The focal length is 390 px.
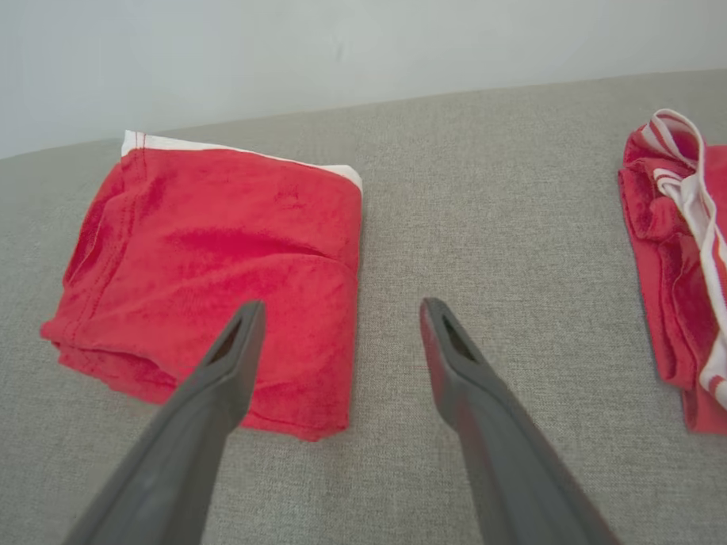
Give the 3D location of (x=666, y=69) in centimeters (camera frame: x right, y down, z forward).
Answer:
(36.7, -24.7, 47.9)

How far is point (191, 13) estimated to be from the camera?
0.493 metres

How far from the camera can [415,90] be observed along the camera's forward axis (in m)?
0.533

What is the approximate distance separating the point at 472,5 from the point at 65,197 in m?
0.479

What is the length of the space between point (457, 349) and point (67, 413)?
0.233 metres

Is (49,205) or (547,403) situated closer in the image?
(547,403)

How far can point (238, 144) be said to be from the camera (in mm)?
370

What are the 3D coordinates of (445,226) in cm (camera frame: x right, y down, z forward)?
(5.1, -2.9, 24.5)

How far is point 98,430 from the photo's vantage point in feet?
0.656

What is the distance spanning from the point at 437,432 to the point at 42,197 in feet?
1.405

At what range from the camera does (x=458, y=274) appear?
0.722 feet

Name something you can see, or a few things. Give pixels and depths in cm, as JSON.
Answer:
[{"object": "folded red garment", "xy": [213, 246], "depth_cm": 20.8}]

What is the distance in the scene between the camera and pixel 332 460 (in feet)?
0.564

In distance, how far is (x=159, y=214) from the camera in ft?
0.724

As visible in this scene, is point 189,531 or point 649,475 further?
point 649,475

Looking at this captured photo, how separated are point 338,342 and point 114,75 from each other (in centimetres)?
60.3

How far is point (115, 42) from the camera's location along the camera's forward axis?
1.725ft

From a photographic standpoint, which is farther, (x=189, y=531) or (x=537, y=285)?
(x=537, y=285)
